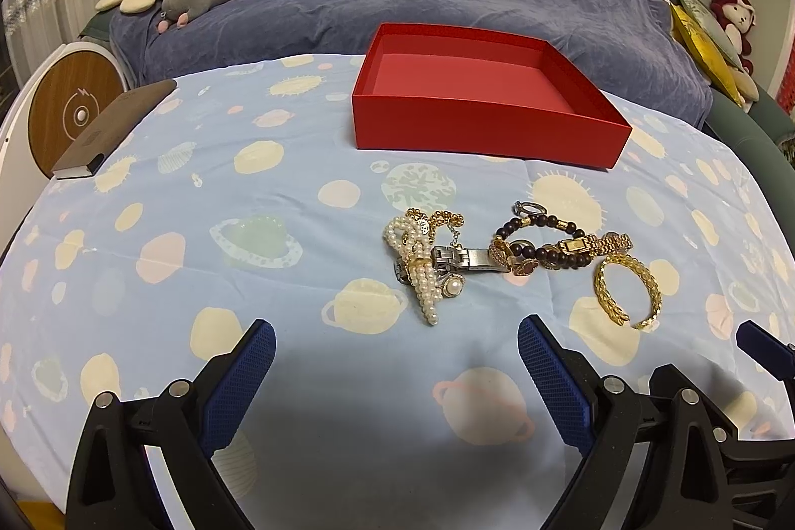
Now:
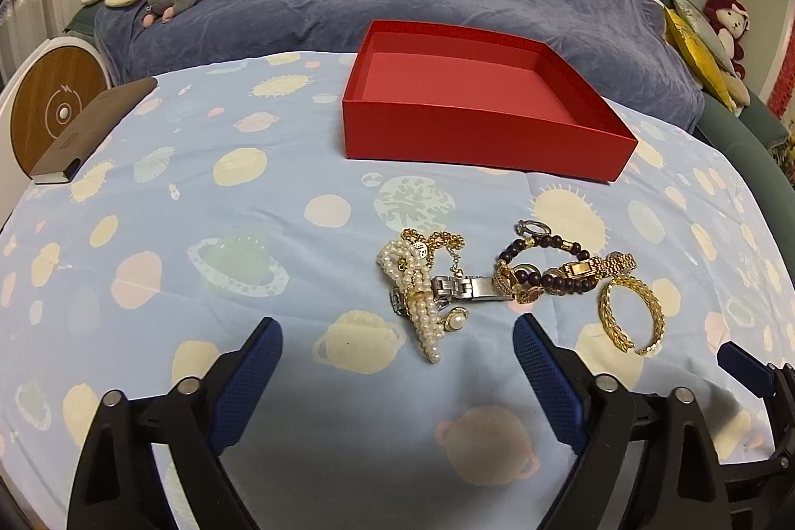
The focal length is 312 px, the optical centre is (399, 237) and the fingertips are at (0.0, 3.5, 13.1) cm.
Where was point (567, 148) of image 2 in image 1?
[565, 137]
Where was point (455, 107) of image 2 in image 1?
[458, 100]
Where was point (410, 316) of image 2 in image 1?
[411, 281]
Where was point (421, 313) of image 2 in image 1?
[420, 277]
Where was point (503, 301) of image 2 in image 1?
[500, 272]
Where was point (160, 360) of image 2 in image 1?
[179, 329]
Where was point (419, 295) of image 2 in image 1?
[418, 261]
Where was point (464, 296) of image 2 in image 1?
[461, 265]
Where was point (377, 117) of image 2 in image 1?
[385, 111]
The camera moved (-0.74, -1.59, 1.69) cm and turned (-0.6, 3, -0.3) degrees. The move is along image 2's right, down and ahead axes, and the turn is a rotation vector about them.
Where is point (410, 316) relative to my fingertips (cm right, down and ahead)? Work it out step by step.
Match in image 1: (411, 281)
Lens distortion: small
Without the rotation = (411, 281) rotated by (0.6, -3, 0.3) degrees = (394, 278)
Shift in y = 278 - 316 = -38 px
Pixels from centre = 278 - 237 = 41 px
Depth = (focal length × move down - pixels from centre × move ahead) / shift = (312 × (-1.59) - 41 × 1.69) / (-38) = (-496.08 - 69.29) / (-38) = -565.37 / (-38) = 14.9 cm
Right of the camera = (x - centre x) × depth / focal length = (410 - 399) × 14.9 / 312 = 0.5 cm
Down from the camera = (y - centre y) × depth / focal length = (316 - 237) × 14.9 / 312 = 3.8 cm
Offset = (right, down, depth) - fingertips = (0.5, 3.8, 14.9) - (0.0, 3.5, 13.1) = (0.5, 0.3, 1.8) cm
If I closed now, would that point be between the fingertips? no
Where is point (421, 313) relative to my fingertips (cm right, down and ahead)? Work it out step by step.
Match in image 1: (420, 277)
Lens distortion: small
Without the rotation = (420, 277) rotated by (0.6, -3, 0.3) degrees = (403, 274)
Shift in y = 274 - 313 = -39 px
Pixels from centre = 274 - 237 = 37 px
Depth = (focal length × move down - pixels from centre × move ahead) / shift = (312 × (-1.59) - 37 × 1.69) / (-39) = (-496.08 - 62.53) / (-39) = -558.61 / (-39) = 14.3 cm
Right of the camera = (x - centre x) × depth / focal length = (421 - 399) × 14.3 / 312 = 1.0 cm
Down from the camera = (y - centre y) × depth / focal length = (313 - 237) × 14.3 / 312 = 3.5 cm
Offset = (right, down, depth) - fingertips = (1.0, 3.5, 14.3) - (0.0, 3.5, 13.1) = (1.0, 0.0, 1.2) cm
If I closed now, would that point be between the fingertips? maybe
